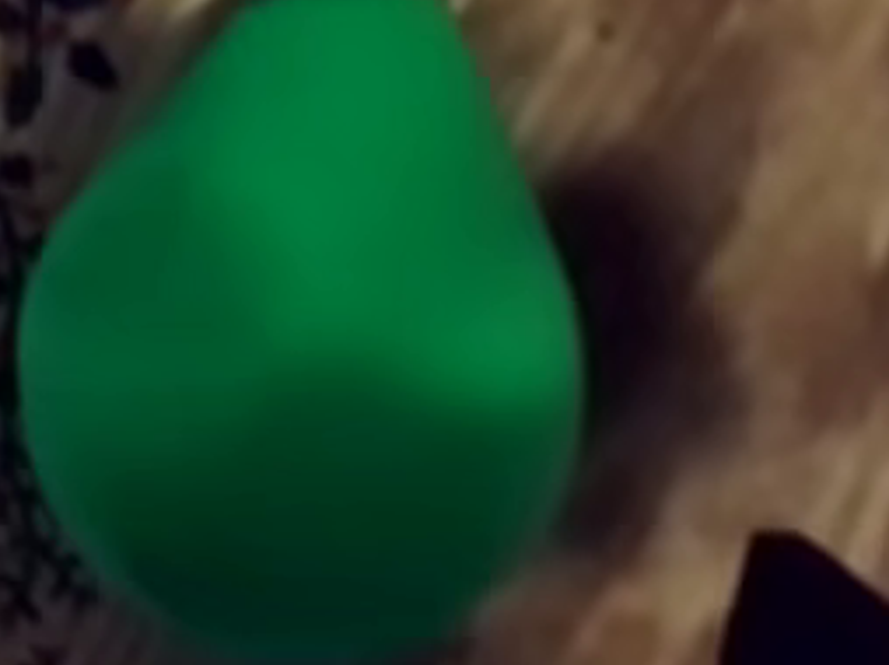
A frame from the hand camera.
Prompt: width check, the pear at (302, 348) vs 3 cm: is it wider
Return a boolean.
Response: True

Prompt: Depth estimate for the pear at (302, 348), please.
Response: About 13.2 cm.

